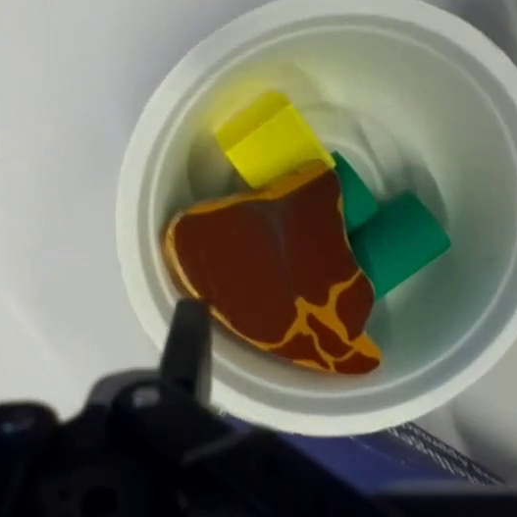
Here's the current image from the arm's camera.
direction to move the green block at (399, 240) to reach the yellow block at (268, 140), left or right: left
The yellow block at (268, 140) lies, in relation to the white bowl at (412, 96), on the left side of it in the image.
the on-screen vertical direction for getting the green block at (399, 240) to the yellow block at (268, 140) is up
